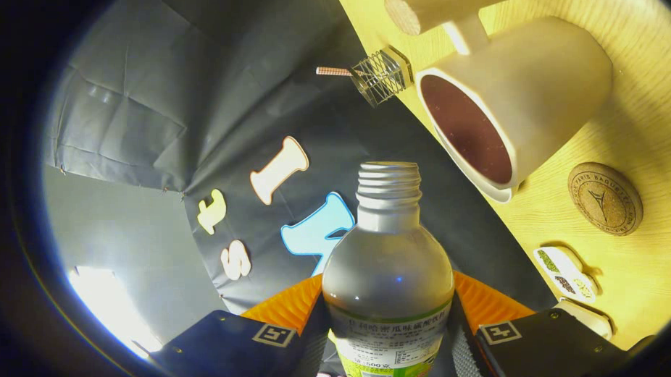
- Quick one: depth of pixel 267,22? Reply in plain English.
- Roughly 582 millimeters.
- Would you say pixel 235,237 lies more than 470 millimeters from where the camera is? Yes or no?
- yes
- what depth is pixel 193,148 at
Reply in plain English.
- It's about 1035 millimeters away.
- Say how far pixel 218,276 is from pixel 235,237. Reply in plain English.
- Roughly 335 millimeters.
- Next: pixel 257,88 or pixel 264,308, which is closer to the camera? Reply in plain English.
- Pixel 264,308 is in front.
